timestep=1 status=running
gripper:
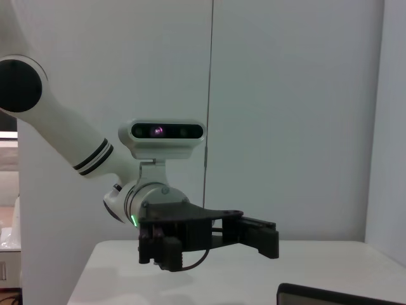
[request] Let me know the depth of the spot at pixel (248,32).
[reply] ~0.794 metres
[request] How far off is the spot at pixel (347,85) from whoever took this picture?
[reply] ~0.834 metres
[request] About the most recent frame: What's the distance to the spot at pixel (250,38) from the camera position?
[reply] ~0.796 metres
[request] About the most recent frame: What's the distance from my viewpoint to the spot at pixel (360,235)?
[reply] ~0.882 metres
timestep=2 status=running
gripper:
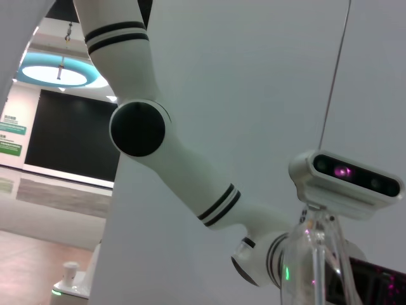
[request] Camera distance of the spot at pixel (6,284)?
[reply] ~2.439 metres
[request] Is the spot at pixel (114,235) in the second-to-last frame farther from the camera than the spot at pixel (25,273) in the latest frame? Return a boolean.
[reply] false
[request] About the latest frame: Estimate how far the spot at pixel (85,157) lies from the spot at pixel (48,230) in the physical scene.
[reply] ~1.339 metres
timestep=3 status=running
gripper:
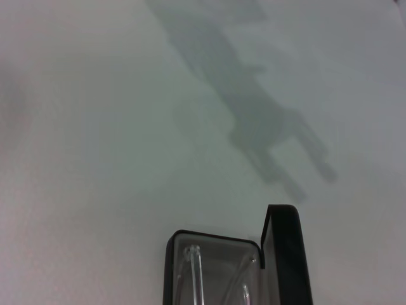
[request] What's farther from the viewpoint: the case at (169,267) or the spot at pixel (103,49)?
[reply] the spot at pixel (103,49)
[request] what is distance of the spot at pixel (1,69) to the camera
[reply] ~0.290 metres
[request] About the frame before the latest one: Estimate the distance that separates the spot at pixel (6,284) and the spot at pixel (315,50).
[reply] ~2.466 metres
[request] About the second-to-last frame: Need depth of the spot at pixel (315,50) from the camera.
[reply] ~0.743 metres
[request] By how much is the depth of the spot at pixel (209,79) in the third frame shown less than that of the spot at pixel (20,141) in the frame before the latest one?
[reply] 4.673 metres
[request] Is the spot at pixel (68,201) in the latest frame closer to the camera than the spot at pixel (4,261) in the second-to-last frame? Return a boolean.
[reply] true
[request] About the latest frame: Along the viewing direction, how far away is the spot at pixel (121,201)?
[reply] ~0.278 metres
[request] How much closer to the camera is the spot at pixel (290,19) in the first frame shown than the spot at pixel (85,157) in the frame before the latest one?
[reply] 3.867 metres
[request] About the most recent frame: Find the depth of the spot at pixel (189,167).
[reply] ~0.317 metres
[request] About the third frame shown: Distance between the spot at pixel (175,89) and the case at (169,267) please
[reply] ~0.165 metres
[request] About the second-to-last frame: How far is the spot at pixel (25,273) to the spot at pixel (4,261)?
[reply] ~0.294 metres
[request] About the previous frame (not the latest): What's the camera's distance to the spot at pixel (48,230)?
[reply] ~3.500 metres
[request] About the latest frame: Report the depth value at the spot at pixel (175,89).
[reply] ~0.354 metres
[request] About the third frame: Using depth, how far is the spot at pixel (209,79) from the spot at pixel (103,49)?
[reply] ~0.103 metres
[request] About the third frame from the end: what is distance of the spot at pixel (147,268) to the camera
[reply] ~0.675 metres
